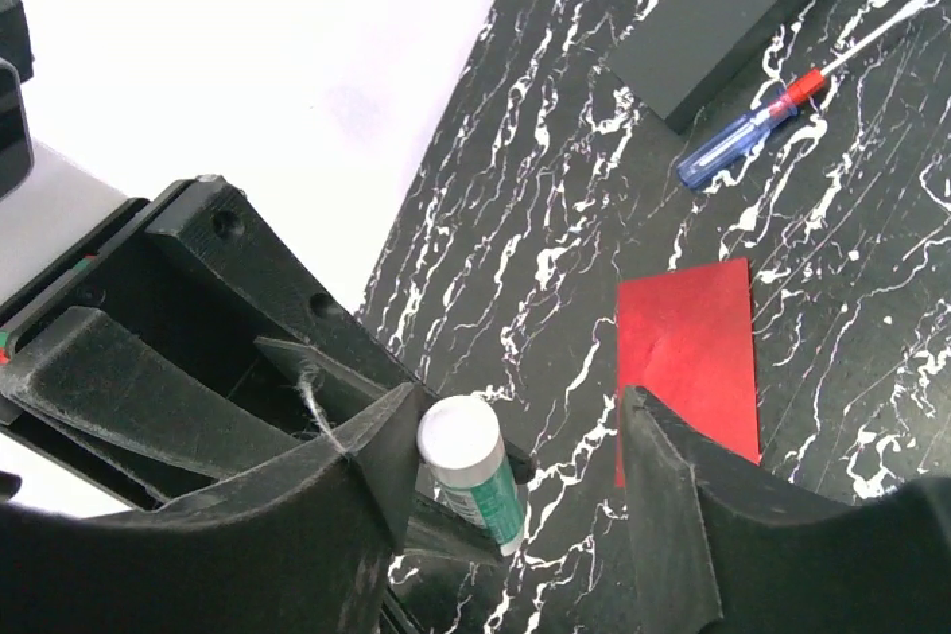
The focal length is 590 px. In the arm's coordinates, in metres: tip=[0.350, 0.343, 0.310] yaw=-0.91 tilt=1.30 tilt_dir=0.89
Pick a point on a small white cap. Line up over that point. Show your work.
Small white cap: pixel (460, 434)
Spot straight below the gripper: (820, 476)
Gap right in the image ≈ -0.004 m
Gap up in the image ≈ -0.011 m, after correcting for the viewing angle (in raw pixels, the point is above the landing spot)
Image right, in the arm's axes = (cos(yaw), sin(yaw)) = (cos(-0.91), sin(-0.91)) = (0.614, -0.790)
Image up, in the arm's axes = (-sin(yaw), cos(yaw)) = (0.790, 0.614)
Move = gap right × image right + gap up × image up = -0.004 × (0.614, -0.790) + (-0.011) × (0.790, 0.614) = (-0.011, -0.004) m
Goal = tip + move = (0.350, 0.343) + (-0.011, -0.004) = (0.339, 0.339) m
Distance to move = √((-0.011)² + (-0.004)²) = 0.012 m
Lined up to begin with (within 0.02 m)? 0.012 < 0.02, so yes
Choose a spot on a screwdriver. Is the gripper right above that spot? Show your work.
Screwdriver: pixel (749, 128)
Spot straight below the gripper: (820, 476)
Gap right in the image ≈ -0.003 m
Gap up in the image ≈ 0.250 m
Image right, in the arm's axes = (cos(yaw), sin(yaw)) = (cos(-0.91), sin(-0.91)) = (0.614, -0.790)
Image up, in the arm's axes = (-sin(yaw), cos(yaw)) = (0.790, 0.614)
Move = gap right × image right + gap up × image up = -0.003 × (0.614, -0.790) + 0.250 × (0.790, 0.614) = (0.196, 0.156) m
Goal = tip + move = (0.350, 0.343) + (0.196, 0.156) = (0.546, 0.499) m
Distance to move = √(0.196² + 0.156²) = 0.251 m
Lined up (within 0.02 m)? 0.251 ≥ 0.02, so no
